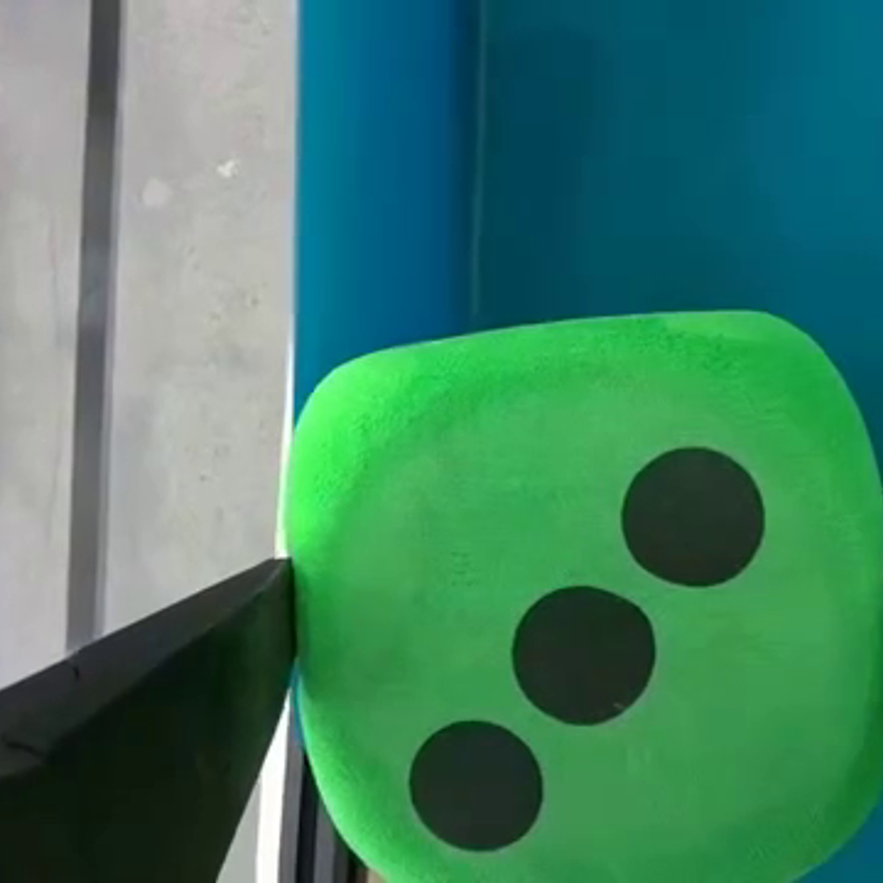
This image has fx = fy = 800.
Q1. What about the bright green die at (584, 641), within 0.9 inches of the jaw tips?
A1. Yes.

